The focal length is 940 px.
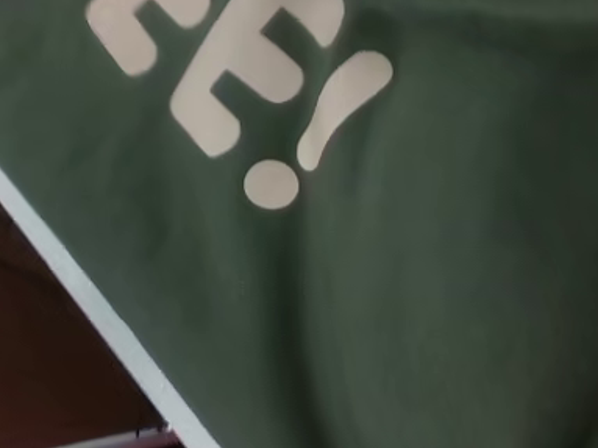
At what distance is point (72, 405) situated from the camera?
28.37 inches

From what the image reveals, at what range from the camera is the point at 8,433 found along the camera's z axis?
671mm

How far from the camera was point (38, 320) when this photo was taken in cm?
77.1

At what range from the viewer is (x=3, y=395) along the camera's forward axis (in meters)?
0.69

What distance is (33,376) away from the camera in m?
0.72

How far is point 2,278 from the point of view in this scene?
785 millimetres
